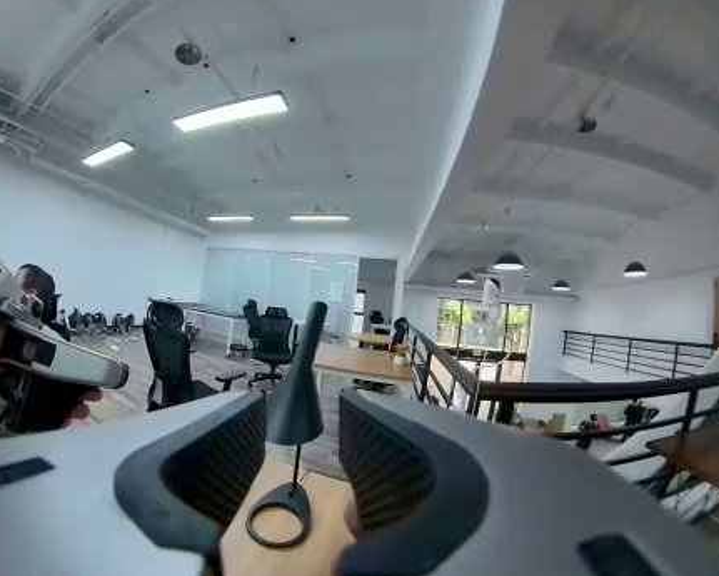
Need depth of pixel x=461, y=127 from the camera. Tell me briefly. Close to 1.25 m.
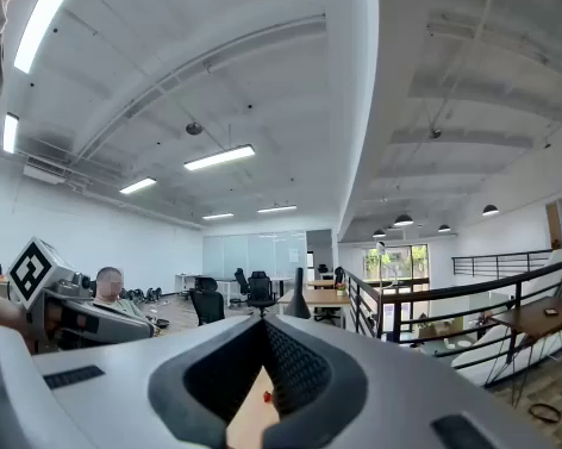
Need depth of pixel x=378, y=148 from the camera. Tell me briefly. Close to 1.29 m.
